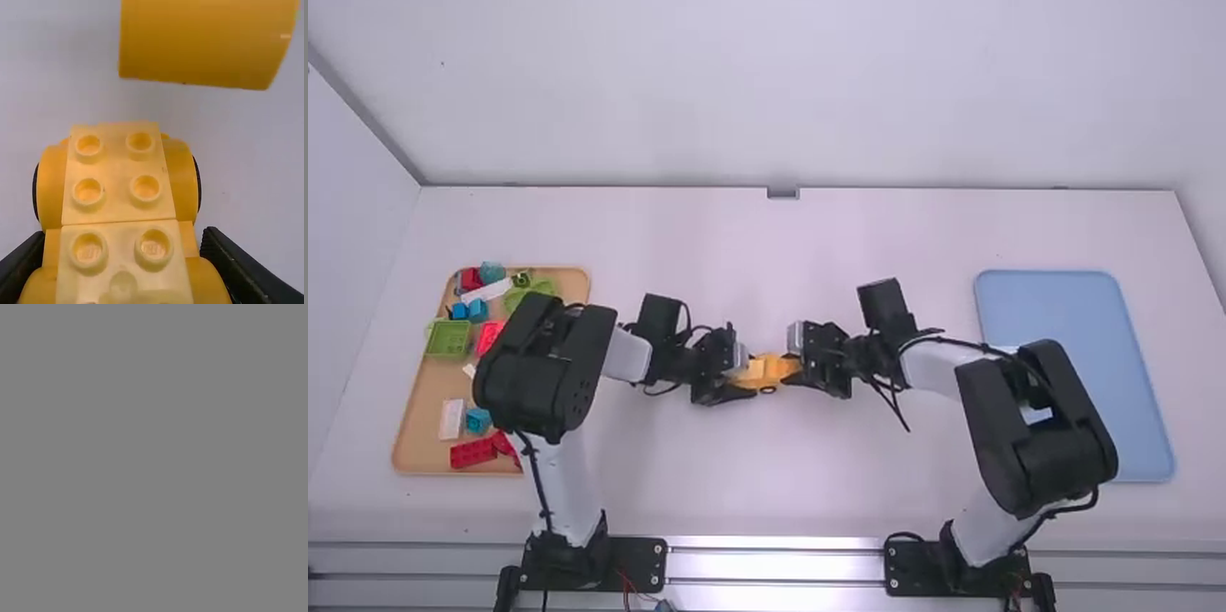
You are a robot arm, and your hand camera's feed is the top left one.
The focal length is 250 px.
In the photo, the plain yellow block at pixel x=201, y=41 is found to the right of the gripper.
